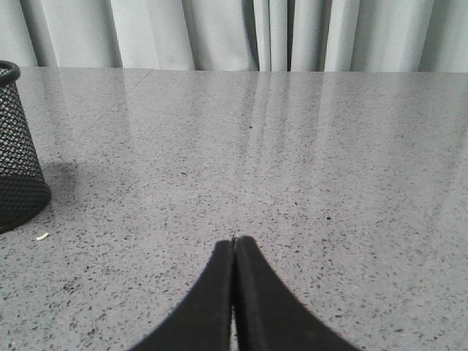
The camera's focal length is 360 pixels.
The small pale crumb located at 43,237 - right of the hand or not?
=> no
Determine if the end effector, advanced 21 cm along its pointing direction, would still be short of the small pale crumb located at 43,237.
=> no
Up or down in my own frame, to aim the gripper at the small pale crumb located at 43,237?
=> down
